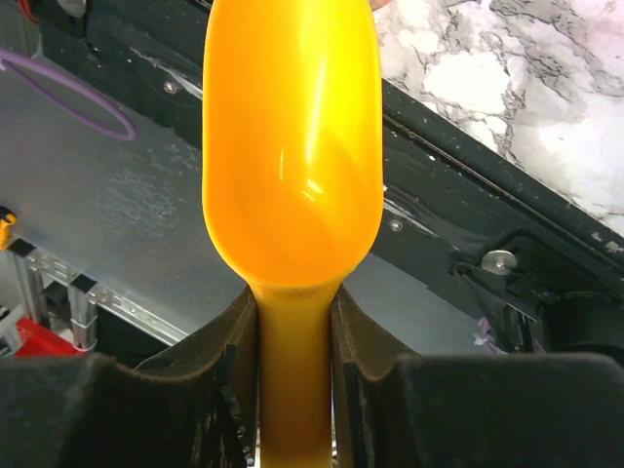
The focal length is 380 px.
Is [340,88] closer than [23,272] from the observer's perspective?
Yes

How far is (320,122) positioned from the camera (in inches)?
4.84

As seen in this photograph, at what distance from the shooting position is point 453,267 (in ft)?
1.210

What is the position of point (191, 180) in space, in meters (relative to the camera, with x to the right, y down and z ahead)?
(-0.133, -0.060, 0.410)

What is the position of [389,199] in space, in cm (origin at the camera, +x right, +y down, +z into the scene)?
(6.7, -3.4, 34.6)

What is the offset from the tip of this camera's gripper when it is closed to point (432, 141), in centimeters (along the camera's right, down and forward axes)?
(9.8, -9.4, 15.2)

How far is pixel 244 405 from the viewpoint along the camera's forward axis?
0.090m

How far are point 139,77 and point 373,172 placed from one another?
30.6cm

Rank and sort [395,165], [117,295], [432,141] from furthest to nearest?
[117,295] → [395,165] → [432,141]

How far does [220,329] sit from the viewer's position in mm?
94

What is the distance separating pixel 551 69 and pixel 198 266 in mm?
434

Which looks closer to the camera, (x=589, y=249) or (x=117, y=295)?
(x=589, y=249)

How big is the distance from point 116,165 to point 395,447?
468 millimetres

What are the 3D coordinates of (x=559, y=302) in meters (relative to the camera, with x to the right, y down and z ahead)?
(0.214, 0.058, 0.331)

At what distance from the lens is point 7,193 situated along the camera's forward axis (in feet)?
1.784

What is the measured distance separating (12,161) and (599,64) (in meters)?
0.624

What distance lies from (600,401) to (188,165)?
0.407m

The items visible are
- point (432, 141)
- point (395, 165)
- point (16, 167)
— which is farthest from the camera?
point (16, 167)

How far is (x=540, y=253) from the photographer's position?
32.7 cm

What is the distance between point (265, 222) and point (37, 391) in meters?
0.092

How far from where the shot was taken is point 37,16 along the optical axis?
0.337 meters

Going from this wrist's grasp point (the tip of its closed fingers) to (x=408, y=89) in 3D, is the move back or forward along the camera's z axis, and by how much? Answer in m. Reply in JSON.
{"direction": "forward", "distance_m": 0.130}

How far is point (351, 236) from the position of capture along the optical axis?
0.123 metres

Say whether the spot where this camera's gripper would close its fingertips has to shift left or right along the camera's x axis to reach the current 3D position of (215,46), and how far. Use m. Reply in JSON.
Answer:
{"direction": "left", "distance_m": 0.027}

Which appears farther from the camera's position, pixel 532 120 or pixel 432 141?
pixel 432 141

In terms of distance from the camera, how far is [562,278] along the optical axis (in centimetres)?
33.2

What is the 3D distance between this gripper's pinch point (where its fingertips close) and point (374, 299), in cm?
30.1
